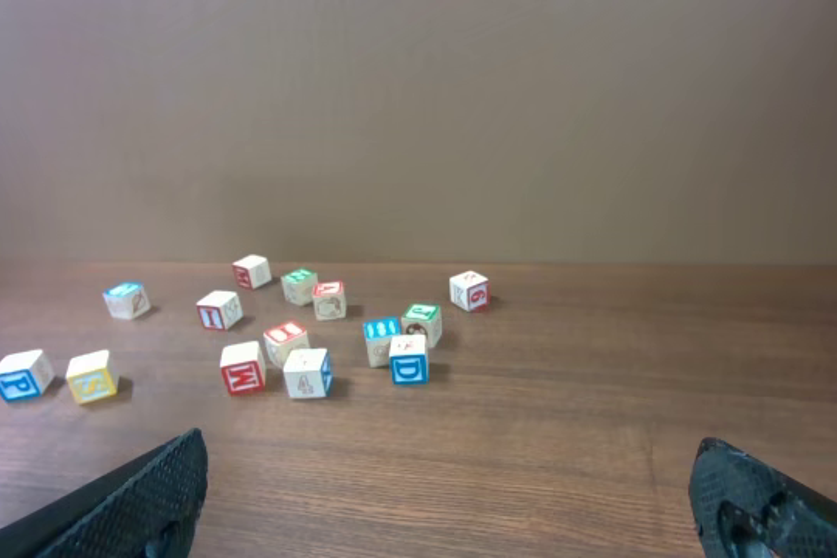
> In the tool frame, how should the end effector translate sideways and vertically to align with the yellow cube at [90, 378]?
left: 303 millimetres / down: 180 millimetres
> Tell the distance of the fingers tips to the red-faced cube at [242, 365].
around 360 millimetres
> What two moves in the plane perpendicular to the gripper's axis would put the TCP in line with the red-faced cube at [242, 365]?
left: 171 millimetres / down: 165 millimetres
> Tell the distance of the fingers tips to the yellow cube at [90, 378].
around 444 millimetres
